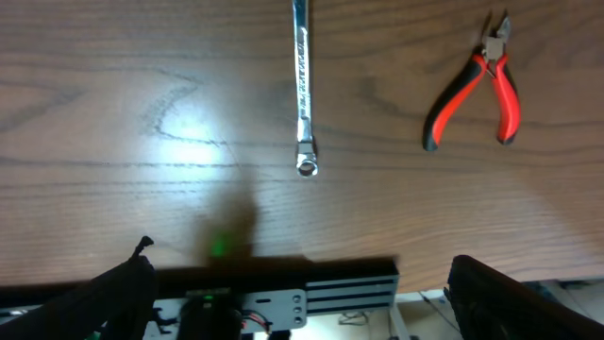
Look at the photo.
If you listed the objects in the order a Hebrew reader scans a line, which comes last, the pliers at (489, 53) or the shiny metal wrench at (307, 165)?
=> the shiny metal wrench
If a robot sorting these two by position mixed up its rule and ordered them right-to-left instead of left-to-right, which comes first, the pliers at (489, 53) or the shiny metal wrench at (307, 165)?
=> the pliers
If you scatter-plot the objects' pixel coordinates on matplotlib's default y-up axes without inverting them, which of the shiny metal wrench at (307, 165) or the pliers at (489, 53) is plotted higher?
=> the shiny metal wrench
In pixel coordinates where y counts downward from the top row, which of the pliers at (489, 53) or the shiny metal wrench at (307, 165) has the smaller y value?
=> the pliers
